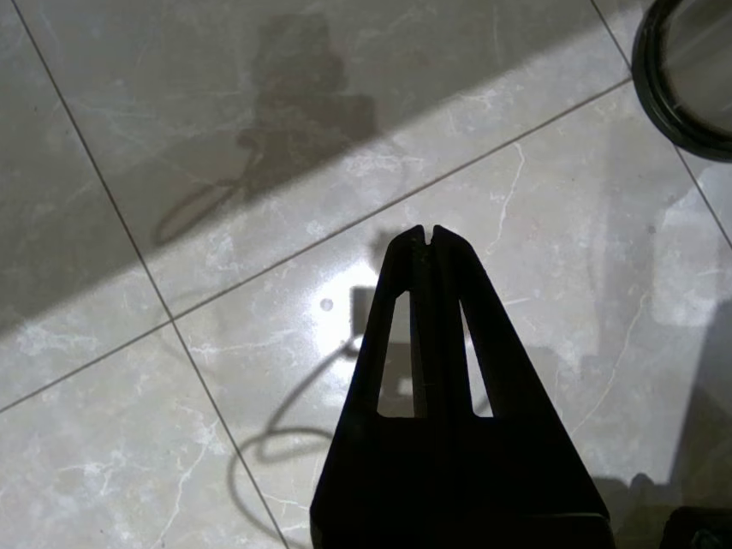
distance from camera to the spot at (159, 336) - 0.640 meters.
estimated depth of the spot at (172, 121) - 0.657 meters.
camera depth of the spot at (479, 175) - 0.641 meters.
